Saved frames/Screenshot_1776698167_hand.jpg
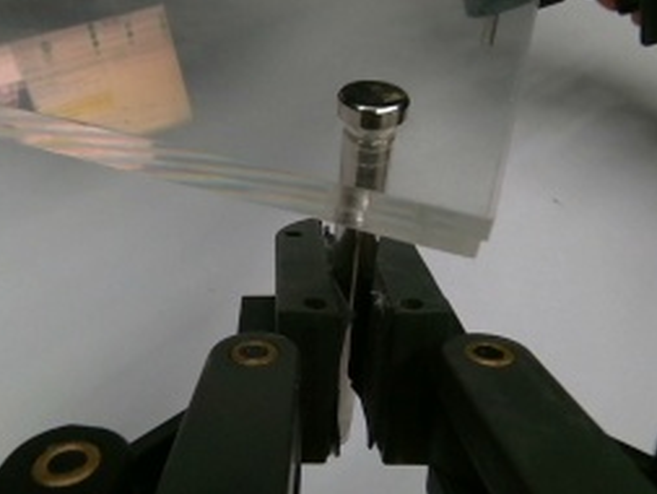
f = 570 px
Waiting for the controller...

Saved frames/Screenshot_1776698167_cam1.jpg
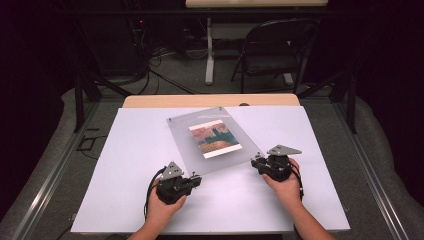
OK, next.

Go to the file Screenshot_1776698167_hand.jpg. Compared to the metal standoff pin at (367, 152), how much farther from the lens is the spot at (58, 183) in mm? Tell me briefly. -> Close to 96 mm.
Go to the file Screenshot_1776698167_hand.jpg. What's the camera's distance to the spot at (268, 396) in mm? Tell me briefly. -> Roughly 64 mm from the viewpoint.
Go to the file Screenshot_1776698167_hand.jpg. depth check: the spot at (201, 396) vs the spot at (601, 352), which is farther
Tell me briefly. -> Looks like the spot at (601, 352).
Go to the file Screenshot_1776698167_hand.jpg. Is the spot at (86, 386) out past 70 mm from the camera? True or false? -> True.
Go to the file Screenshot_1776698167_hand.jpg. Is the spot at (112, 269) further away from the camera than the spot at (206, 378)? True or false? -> True.
